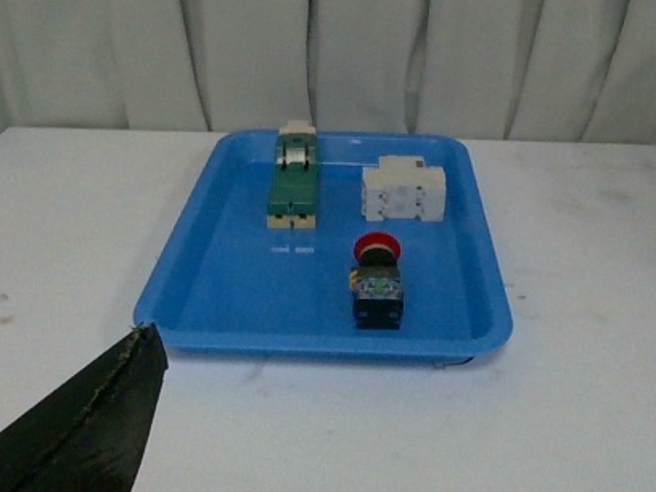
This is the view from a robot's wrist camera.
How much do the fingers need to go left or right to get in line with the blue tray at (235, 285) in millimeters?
105 mm left
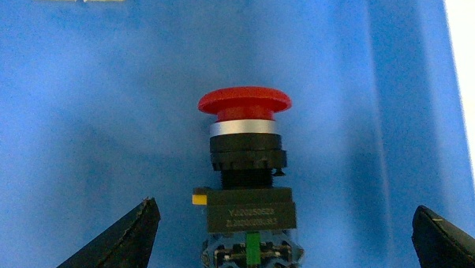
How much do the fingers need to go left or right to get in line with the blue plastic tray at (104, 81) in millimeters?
78 mm left
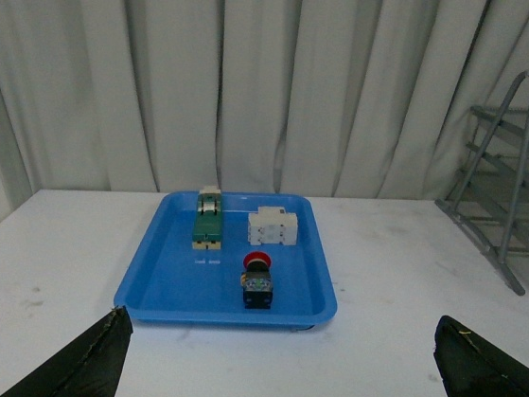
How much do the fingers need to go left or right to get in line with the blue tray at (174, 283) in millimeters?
102 mm left
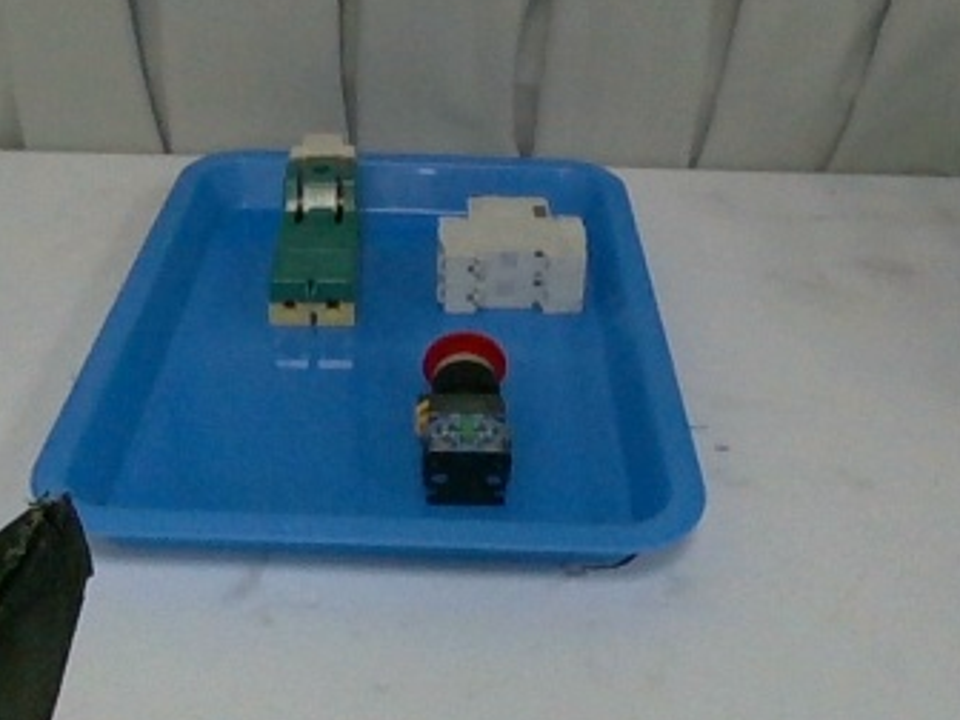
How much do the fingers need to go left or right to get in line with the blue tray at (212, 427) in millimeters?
105 mm left
